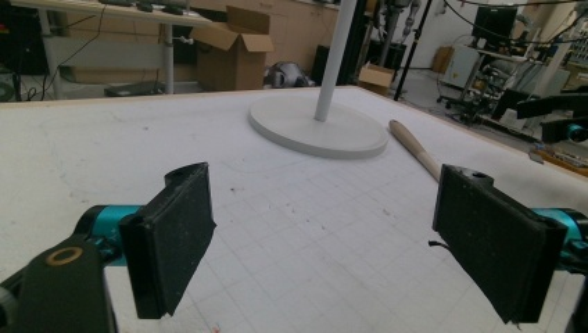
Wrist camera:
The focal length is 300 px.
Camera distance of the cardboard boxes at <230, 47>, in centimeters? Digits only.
212.9
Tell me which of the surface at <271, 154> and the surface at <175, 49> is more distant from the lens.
surface at <175, 49>
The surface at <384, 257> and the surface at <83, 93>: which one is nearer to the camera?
surface at <384, 257>
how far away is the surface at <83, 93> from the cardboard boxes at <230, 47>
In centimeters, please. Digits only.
105.2
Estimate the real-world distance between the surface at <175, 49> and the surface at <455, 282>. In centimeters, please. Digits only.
253.5
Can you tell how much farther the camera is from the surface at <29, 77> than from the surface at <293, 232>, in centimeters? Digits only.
155.8
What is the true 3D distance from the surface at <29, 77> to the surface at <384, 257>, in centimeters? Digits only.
235.8
